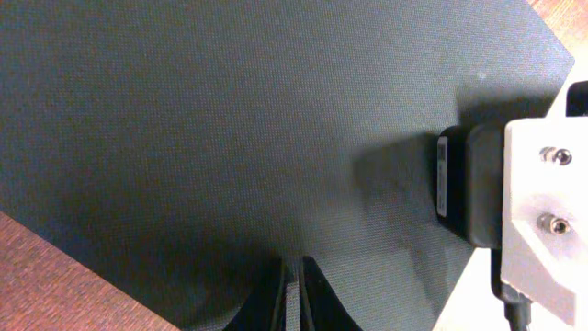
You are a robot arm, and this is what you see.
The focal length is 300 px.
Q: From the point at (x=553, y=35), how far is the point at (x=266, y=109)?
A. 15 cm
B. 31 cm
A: A.
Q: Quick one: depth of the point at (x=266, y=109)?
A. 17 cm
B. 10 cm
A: B.
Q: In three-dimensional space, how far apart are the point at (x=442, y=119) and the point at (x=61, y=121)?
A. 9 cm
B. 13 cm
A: B.
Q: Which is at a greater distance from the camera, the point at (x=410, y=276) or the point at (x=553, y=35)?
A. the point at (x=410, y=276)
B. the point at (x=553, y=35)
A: B.
